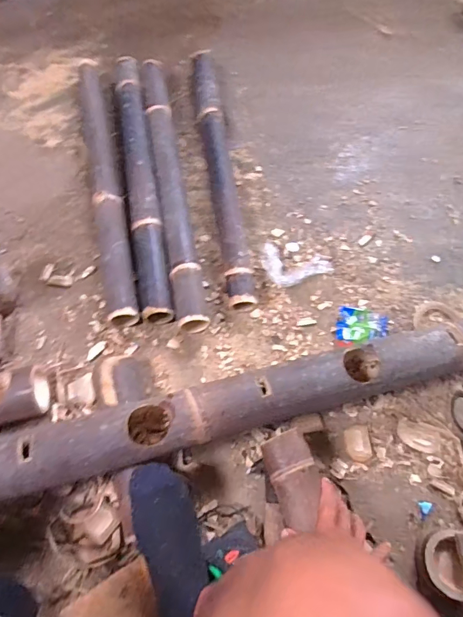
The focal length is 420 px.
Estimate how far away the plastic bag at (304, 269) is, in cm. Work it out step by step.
Opposite edges: (261, 250), (332, 271)
Physical span ≈ 14.9 cm
Span in the image = √((332 - 261)² + (271 - 250)²) = 74 px
Depth = focal length × physical span / span in the image = 420 × 14.9 / 74 = 84.6 cm
